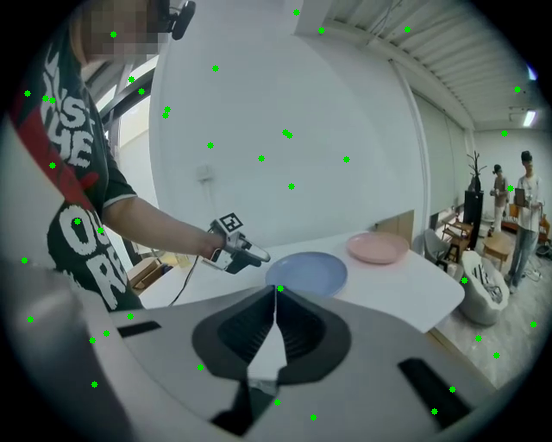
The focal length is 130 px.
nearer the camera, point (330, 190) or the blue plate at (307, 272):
the blue plate at (307, 272)
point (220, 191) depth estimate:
0.71 metres
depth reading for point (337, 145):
0.71 metres
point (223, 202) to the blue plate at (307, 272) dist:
0.58 metres
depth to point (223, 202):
0.72 metres
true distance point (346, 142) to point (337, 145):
0.07 metres
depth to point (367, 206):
0.81 metres
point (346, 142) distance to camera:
0.71 metres
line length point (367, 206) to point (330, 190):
0.32 metres
